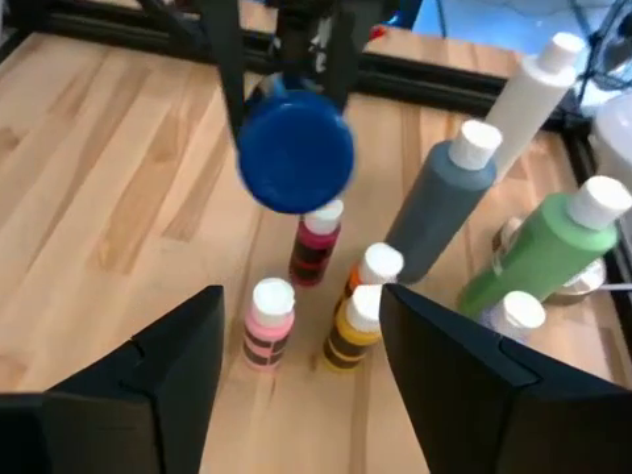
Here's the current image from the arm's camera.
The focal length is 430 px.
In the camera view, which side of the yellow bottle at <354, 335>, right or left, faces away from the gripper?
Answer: Right
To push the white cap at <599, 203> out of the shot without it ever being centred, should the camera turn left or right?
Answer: Left
